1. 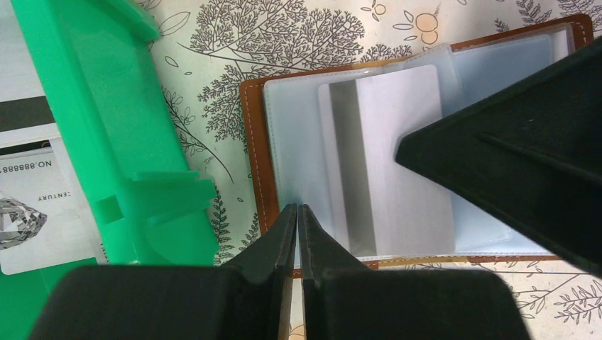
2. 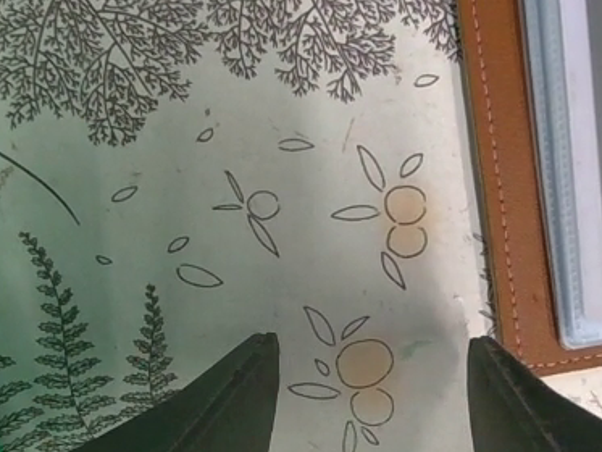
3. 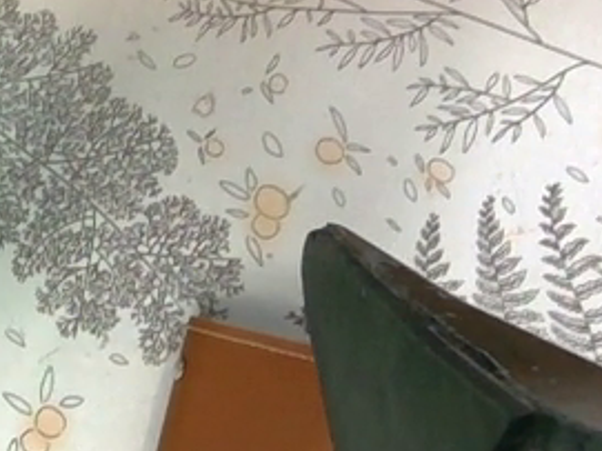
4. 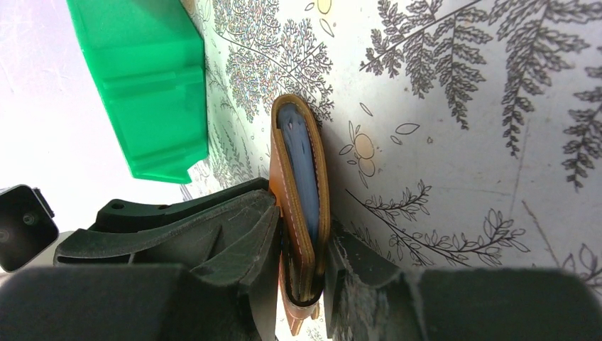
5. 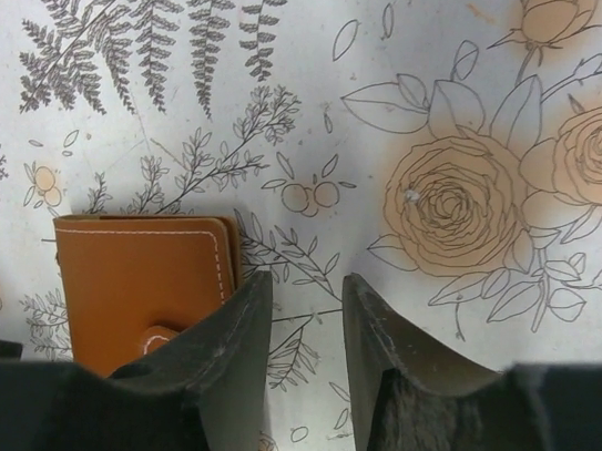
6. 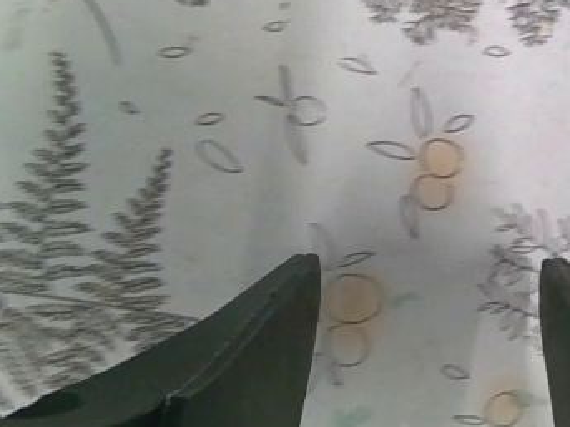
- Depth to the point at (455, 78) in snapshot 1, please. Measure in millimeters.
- ~132 millimeters.
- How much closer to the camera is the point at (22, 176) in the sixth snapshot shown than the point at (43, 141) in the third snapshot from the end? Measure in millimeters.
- 404 millimeters.
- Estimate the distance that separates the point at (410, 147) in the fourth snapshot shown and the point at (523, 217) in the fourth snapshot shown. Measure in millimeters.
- ~35 millimeters.
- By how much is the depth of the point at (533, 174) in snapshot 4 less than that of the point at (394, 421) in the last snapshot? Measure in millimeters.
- 88 millimeters.
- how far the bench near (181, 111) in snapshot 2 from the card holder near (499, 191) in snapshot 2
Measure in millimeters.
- ~71 millimeters.
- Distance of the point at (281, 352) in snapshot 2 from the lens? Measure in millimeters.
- ~153 millimeters.
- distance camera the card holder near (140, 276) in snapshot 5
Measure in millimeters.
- ~158 millimeters.
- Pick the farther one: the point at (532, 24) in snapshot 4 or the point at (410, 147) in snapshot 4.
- The point at (410, 147) in snapshot 4.
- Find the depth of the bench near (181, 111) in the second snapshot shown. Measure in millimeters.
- ~155 millimeters.
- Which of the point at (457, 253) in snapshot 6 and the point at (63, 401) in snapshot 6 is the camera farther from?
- The point at (457, 253) in snapshot 6.
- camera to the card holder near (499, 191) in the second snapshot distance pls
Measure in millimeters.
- ~151 millimeters.
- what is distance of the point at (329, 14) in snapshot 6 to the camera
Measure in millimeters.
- ~157 millimeters.
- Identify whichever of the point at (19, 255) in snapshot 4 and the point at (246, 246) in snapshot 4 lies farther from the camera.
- The point at (19, 255) in snapshot 4.
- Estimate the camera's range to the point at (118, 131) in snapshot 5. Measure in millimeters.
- ~173 millimeters.
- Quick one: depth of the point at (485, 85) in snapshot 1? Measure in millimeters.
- ~134 millimeters.
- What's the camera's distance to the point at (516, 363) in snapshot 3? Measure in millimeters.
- ~98 millimeters.
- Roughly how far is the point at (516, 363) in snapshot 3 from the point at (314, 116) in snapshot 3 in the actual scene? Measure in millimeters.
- ~215 millimeters.
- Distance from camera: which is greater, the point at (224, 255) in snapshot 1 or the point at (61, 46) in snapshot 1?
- The point at (224, 255) in snapshot 1.
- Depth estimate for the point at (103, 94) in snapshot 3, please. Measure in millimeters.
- ~300 millimeters.
